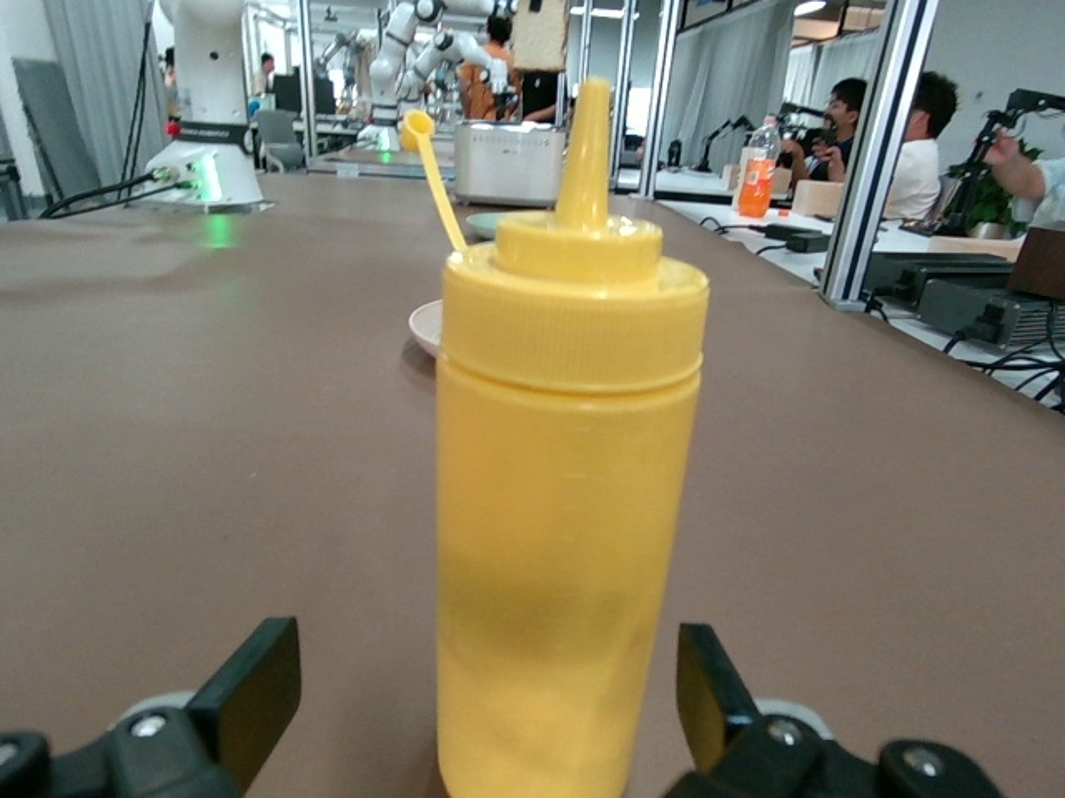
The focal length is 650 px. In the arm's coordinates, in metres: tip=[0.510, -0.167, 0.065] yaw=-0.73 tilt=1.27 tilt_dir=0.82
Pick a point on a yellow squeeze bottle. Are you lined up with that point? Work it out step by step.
Yellow squeeze bottle: at (571, 356)
Going straight down, the gripper lands at: (494, 635)
Error right in the image ≈ 0.013 m
Error up in the image ≈ -0.004 m
Image right, in the arm's axes = (cos(yaw), sin(yaw)) = (cos(-0.73), sin(-0.73)) = (0.745, -0.667)
Image up, in the arm's axes = (-sin(yaw), cos(yaw)) = (0.667, 0.745)
Move = error right × image right + error up × image up = 0.013 × (0.745, -0.667) + (-0.004) × (0.667, 0.745) = (0.007, -0.012) m
Target = tip + move = (0.510, -0.167) + (0.007, -0.012) = (0.517, -0.179) m
Distance to move = √(0.007² + (-0.012)²) = 0.014 m
Lined up (within 0.02 m)? 0.014 < 0.02, so yes
